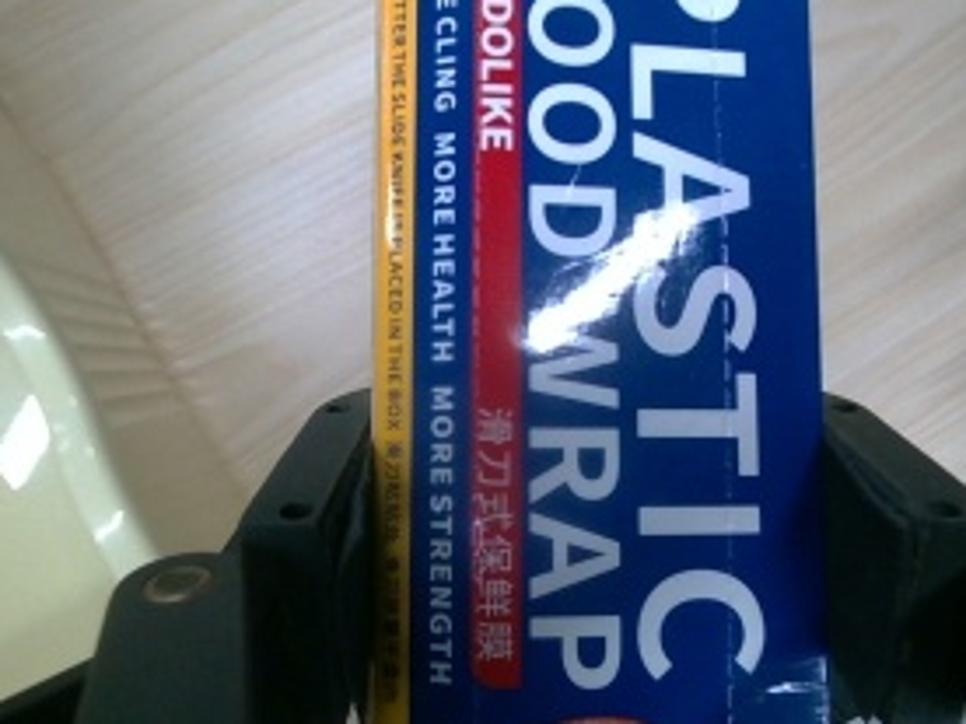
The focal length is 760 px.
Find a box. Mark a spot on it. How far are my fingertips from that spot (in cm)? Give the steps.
Where the fingertips would meet: at (572, 446), depth: about 11.4 cm
Box: at (603, 666), depth: about 8.3 cm
Ahead = object depth - fingertip depth = 8.3 - 11.4 = -3.1 cm
Right of the fingertips: about 0.1 cm
Down from the fingertips: about 2.2 cm
Distance = sqrt(ahead^2 + right^2 + down^2) = sqrt((-3.1)^2 + 0.1^2 + 2.2^2) = 3.8 cm
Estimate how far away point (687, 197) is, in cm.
9.0
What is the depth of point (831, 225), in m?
0.357
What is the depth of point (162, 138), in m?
0.304
